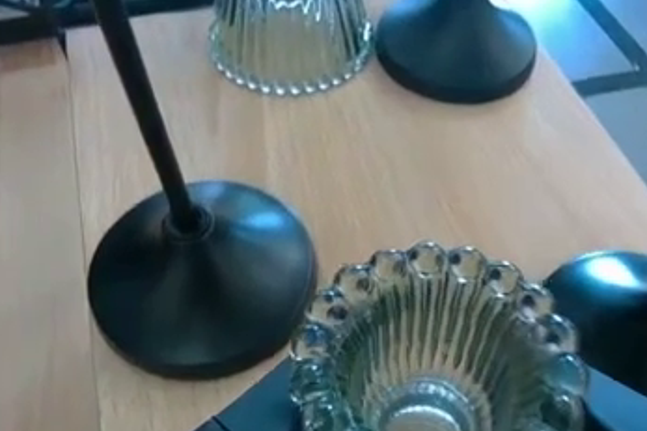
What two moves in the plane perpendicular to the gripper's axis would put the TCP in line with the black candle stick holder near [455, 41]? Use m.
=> Right 0.020 metres, up 0.056 metres.
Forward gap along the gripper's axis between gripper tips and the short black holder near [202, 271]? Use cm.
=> 6.2 centimetres.
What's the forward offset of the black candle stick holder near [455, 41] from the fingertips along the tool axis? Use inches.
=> 6.3 inches.
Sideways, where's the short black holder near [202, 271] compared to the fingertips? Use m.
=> Left 0.059 metres.
